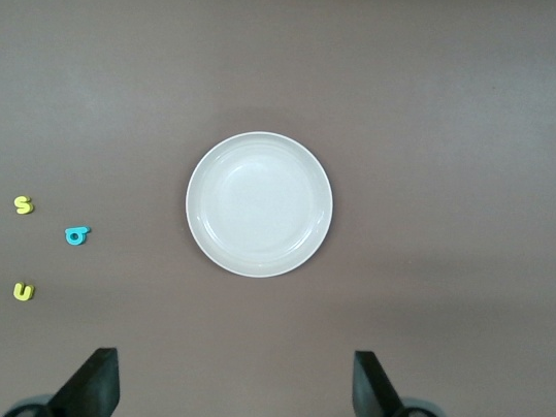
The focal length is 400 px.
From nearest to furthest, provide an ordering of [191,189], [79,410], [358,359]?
1. [79,410]
2. [358,359]
3. [191,189]

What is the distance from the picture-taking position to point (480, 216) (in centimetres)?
57.2

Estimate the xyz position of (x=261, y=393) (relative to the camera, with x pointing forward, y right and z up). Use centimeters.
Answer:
(59.5, -2.5, -27.9)

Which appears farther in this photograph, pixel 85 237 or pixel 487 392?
pixel 487 392

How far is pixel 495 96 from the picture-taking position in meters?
0.56

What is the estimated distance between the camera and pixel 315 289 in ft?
1.90

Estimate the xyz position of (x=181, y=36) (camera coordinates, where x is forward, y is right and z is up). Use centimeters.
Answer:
(53.9, -13.2, 23.3)

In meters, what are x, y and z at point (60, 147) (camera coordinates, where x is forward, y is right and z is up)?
(0.551, -0.307, 0.086)

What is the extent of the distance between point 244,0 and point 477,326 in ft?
1.86

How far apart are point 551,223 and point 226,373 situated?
51.8 cm

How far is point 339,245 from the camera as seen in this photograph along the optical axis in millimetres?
573

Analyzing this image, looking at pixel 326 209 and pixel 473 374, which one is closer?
pixel 326 209

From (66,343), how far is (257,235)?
13.09 inches

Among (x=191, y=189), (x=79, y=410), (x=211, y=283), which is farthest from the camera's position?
(x=211, y=283)

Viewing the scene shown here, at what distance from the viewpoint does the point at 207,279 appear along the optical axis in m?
0.58

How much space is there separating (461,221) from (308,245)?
22.1 cm

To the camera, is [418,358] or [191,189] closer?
[191,189]

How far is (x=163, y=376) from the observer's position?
59.0cm

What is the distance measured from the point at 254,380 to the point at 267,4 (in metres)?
0.54

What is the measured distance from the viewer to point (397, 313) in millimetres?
584

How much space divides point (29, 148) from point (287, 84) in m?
0.37

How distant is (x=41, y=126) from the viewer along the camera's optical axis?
0.55 meters

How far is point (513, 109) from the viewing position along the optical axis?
55.8 cm
